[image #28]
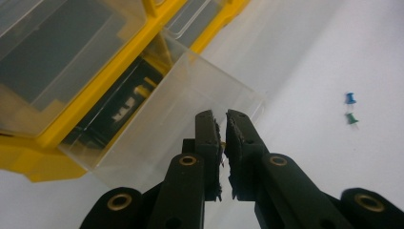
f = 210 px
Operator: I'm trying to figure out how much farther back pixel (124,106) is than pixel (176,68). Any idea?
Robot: 2.9 in
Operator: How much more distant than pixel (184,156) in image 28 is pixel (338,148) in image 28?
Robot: 7.0 in
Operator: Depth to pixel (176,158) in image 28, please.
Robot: 3.0 in
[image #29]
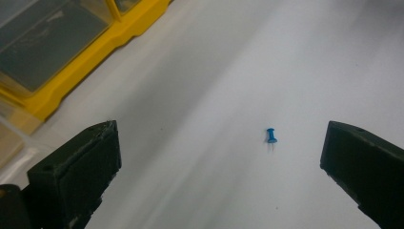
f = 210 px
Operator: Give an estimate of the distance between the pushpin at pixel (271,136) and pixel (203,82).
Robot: 3.6 in
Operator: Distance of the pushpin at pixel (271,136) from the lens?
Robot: 7.8 in
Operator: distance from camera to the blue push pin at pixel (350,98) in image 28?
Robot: 10.4 in
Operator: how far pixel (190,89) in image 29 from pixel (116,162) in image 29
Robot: 5.9 in
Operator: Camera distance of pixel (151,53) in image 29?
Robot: 9.4 in
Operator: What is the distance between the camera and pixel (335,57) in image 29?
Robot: 9.4 in
